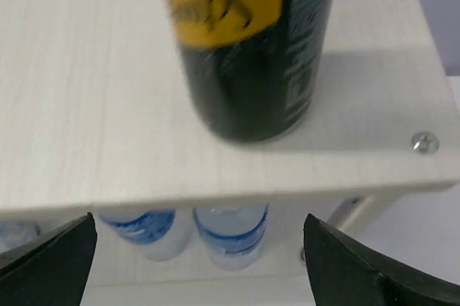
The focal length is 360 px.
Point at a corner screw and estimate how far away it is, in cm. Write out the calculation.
Location: (426, 143)
Endpoints: (412, 143), (439, 143)
Span in pixels = 439 - 412 = 27 px
Real span: about 1.2 cm
Depth = focal length * real span / span in pixels = 360 * 1.2 / 27 = 16.0 cm
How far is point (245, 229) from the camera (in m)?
0.285
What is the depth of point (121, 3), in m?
0.214
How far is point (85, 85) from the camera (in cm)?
19.2
